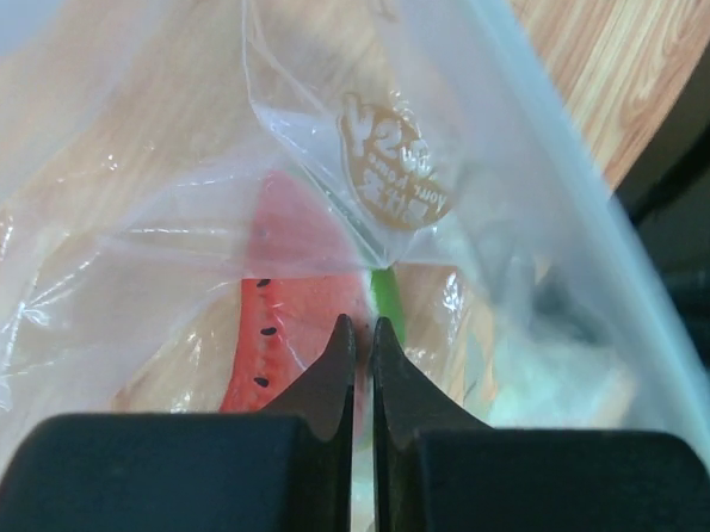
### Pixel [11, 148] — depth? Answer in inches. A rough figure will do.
7 in

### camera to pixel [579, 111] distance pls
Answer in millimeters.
201 mm

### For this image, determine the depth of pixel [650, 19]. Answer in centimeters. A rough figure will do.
20 cm

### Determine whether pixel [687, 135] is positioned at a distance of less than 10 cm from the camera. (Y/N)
Y

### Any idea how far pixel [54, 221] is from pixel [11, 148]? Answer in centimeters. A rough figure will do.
3 cm

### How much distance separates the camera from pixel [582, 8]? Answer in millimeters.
198 mm

